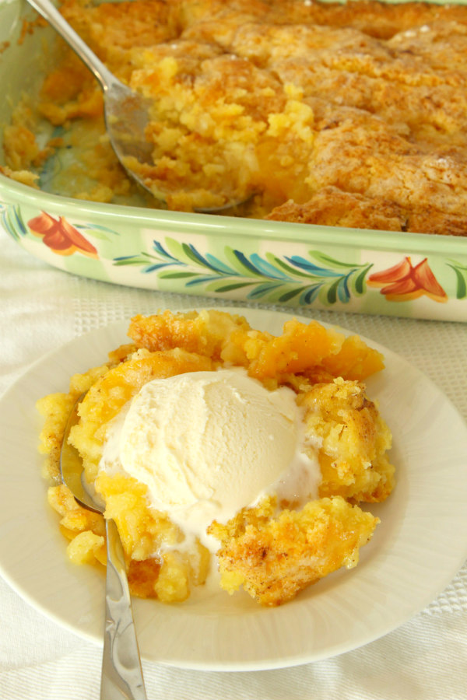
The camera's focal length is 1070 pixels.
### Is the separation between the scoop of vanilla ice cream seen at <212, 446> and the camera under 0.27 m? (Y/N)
N.

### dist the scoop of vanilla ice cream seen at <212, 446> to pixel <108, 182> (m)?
0.227

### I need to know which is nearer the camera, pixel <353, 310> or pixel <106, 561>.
pixel <106, 561>

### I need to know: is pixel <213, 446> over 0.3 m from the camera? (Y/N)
Y.

